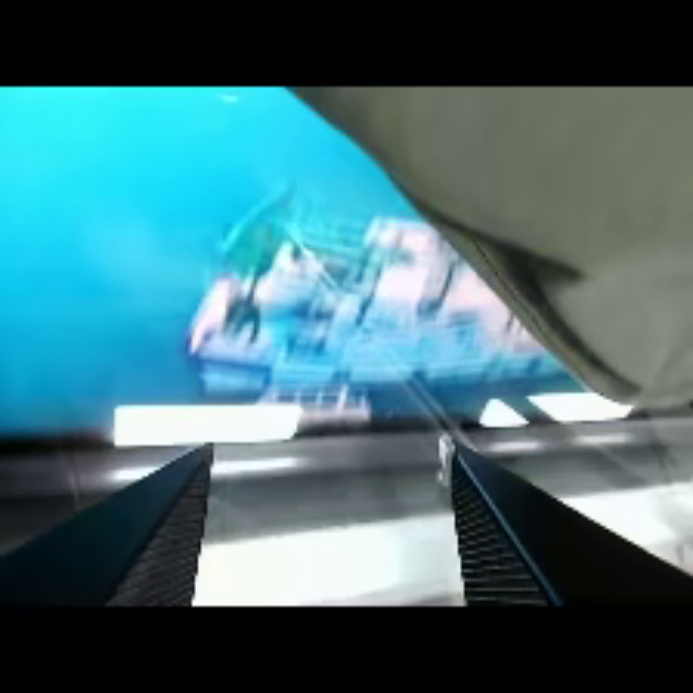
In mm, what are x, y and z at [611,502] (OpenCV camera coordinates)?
(122, 61, 314)

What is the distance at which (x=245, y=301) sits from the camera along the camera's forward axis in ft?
0.593

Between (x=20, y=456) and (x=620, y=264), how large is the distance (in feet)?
0.594

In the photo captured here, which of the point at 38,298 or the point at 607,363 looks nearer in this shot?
the point at 38,298

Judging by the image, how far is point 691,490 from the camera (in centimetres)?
33.5

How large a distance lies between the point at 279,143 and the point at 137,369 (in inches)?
2.51

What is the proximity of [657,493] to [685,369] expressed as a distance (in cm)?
6.8

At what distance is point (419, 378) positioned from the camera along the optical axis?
0.739 feet

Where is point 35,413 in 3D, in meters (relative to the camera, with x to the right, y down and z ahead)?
(-0.068, 0.013, 0.175)

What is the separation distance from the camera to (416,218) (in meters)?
0.188

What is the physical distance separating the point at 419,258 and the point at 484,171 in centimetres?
2.7

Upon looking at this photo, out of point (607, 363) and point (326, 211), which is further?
point (607, 363)

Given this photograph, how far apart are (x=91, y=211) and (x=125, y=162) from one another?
0.013 meters

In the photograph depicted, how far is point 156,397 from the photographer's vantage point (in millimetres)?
187

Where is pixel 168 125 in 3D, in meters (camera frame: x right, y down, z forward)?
(-0.030, -0.046, 0.146)

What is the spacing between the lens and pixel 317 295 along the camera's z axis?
18.9 cm

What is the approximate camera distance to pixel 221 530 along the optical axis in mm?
219

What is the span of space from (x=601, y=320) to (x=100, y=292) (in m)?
0.162

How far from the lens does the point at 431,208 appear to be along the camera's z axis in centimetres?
18.7

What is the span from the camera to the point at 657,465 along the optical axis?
317 mm
